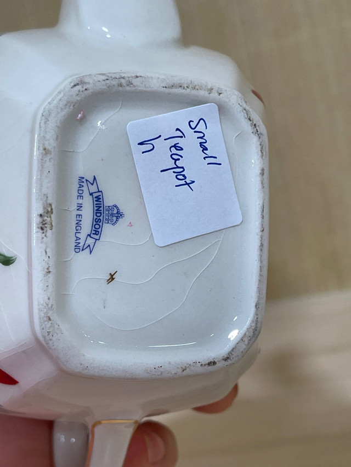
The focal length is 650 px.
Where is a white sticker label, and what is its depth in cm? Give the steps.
Pixel: (185, 173)
Edge pixels: (171, 112), (197, 236)
Size in the image = sqrt((197 - 171)^2 + (236 - 112)^2) = 127 px
Actual size ≈ 3.4 cm
Distance from the camera = focal length * actual size / size in the image = 650 * 3.4 / 127 = 17.4 cm
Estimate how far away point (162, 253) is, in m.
0.17
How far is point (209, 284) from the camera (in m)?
0.18
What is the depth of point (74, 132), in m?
0.17
